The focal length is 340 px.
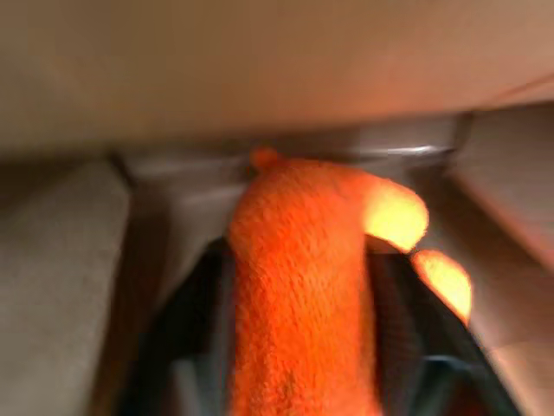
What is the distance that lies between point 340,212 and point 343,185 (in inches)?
0.58

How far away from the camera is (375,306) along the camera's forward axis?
0.080 metres

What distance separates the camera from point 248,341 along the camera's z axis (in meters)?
0.076

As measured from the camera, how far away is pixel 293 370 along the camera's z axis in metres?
0.071

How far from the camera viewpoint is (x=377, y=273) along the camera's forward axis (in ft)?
0.268

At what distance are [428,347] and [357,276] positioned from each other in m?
0.022

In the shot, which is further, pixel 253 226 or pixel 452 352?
pixel 253 226

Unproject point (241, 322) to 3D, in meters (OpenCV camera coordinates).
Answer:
(-0.007, 0.027, 0.078)

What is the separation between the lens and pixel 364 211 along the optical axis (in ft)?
0.334

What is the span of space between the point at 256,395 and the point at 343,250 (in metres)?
0.037

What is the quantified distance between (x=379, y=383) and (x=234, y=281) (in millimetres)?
40

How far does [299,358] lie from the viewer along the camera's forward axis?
0.071 m

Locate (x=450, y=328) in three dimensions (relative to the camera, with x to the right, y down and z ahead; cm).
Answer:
(3.5, 2.4, 6.6)

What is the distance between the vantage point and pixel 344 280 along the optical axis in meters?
0.078

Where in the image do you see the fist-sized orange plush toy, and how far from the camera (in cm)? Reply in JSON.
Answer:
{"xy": [303, 286], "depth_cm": 7.5}

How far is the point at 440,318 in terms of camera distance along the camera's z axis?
68 mm

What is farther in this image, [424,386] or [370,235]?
[370,235]
